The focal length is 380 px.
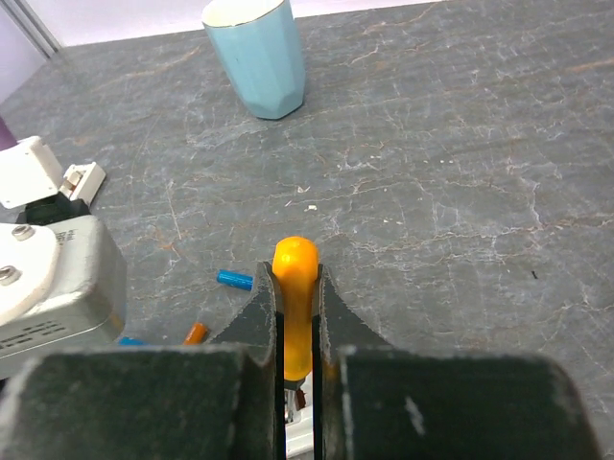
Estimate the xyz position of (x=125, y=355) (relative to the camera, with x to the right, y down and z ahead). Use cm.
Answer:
(-1.7, 1.2, 3.5)

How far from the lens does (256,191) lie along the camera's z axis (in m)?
0.351

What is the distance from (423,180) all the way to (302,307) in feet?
0.712

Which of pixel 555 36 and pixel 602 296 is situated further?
pixel 555 36

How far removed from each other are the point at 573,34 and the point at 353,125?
0.244 metres

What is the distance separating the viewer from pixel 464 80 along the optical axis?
0.375m

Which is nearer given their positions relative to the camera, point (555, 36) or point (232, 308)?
point (232, 308)

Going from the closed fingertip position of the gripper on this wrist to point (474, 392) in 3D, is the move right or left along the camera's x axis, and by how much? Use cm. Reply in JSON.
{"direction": "right", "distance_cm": 1.7}

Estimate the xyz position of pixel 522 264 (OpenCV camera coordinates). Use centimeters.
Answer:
(14.5, 2.3, 24.9)

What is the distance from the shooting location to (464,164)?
31.1cm

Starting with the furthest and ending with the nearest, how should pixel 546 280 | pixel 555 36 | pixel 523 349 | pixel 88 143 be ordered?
pixel 88 143 → pixel 555 36 → pixel 546 280 → pixel 523 349

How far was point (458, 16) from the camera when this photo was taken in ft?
1.469

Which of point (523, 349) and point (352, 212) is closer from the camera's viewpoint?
point (523, 349)

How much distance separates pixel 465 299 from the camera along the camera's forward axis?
245 millimetres

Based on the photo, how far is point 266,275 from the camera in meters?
0.133

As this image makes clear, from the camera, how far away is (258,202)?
0.342 m

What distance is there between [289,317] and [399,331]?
0.132 metres

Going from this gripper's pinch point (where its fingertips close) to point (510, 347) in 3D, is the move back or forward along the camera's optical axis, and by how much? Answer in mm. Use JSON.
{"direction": "forward", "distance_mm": 72}

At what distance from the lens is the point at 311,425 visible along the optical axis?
205 mm

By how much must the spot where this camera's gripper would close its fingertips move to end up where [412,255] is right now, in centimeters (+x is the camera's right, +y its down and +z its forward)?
(8.0, 0.0, 12.4)

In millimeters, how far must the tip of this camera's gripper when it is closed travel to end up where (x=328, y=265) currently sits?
137

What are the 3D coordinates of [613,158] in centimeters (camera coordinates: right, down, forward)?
(23.4, -5.5, 28.1)

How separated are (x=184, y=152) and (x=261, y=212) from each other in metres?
0.143

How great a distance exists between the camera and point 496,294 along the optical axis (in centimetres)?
24.2

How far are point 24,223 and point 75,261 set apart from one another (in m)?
0.036

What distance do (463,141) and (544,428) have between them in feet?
1.093

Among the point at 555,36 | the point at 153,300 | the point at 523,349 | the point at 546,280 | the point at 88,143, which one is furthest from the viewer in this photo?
the point at 88,143
